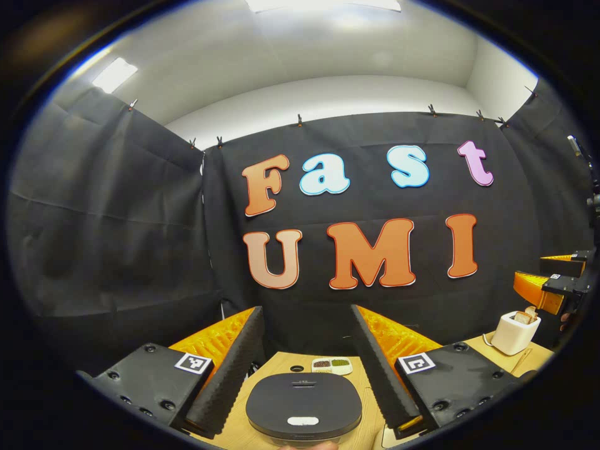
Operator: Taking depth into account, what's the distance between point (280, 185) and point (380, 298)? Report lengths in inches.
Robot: 30.2 inches
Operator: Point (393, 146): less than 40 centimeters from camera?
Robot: no
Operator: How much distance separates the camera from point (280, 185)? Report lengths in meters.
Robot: 1.006 meters
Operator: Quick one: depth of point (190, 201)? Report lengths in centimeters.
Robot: 105.2 centimeters
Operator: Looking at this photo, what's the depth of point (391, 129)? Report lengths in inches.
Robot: 31.6 inches
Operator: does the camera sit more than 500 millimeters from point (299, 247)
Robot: yes
